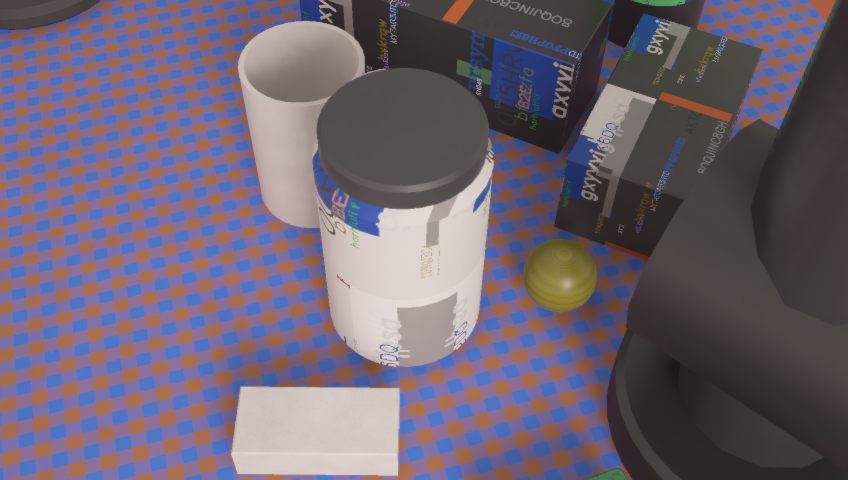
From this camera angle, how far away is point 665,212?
52.3cm

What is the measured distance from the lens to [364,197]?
0.411m

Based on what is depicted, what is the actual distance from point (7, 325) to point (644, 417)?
1.116 ft

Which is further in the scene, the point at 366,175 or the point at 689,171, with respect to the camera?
the point at 689,171

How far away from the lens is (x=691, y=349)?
39.7 cm

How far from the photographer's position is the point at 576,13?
57.9 cm

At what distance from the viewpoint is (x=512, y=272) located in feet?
1.818

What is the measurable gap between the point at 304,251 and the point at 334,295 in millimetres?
77

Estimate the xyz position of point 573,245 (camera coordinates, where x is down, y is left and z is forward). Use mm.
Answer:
(3, -80, 519)

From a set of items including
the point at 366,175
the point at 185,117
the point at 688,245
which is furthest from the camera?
the point at 185,117

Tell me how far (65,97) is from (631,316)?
413 millimetres

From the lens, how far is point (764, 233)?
36.2 cm

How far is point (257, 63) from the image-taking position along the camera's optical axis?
0.534m

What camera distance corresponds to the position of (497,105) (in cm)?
60.4

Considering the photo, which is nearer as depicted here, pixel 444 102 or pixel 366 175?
pixel 366 175

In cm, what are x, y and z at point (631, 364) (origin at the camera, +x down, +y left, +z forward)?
(6.1, -10.2, 47.8)

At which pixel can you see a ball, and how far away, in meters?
(560, 275), 0.509 meters

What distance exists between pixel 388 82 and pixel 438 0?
164 millimetres

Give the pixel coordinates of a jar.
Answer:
[403,212]
